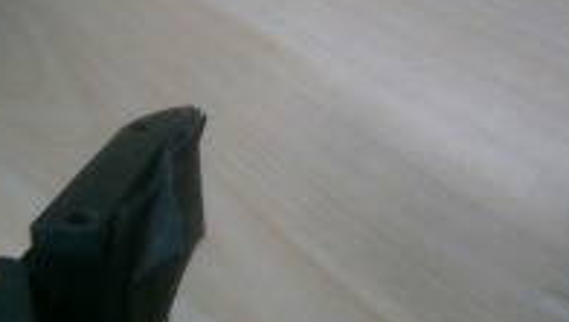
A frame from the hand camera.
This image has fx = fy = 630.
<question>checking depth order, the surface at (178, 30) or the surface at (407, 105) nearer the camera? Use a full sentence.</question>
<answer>In this photo, of the surface at (178, 30) and the surface at (407, 105), the one closer to the camera is the surface at (407, 105).</answer>
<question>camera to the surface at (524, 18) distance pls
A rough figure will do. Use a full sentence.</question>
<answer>From where the picture was taken, the surface at (524, 18) is about 14 cm away.</answer>
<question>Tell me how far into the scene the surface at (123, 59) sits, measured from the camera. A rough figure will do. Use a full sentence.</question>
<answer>From the look of it, the surface at (123, 59) is 18 cm from the camera.</answer>
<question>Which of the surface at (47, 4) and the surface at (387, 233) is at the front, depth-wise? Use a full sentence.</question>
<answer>Between the surface at (47, 4) and the surface at (387, 233), the one that comes first in depth is the surface at (387, 233).</answer>
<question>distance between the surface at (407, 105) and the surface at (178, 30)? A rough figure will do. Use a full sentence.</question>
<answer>The segment joining the surface at (407, 105) and the surface at (178, 30) has a length of 7 cm.</answer>
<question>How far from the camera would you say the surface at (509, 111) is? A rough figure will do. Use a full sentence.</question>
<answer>Measured from the camera, the surface at (509, 111) is 13 cm away.</answer>
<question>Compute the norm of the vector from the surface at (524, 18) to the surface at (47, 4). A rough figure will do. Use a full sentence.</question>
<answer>A string stretched from the surface at (524, 18) to the surface at (47, 4) would measure 14 cm.</answer>
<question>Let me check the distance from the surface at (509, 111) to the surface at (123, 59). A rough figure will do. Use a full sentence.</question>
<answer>The surface at (123, 59) lies at a distance from the surface at (509, 111) of about 11 cm.</answer>
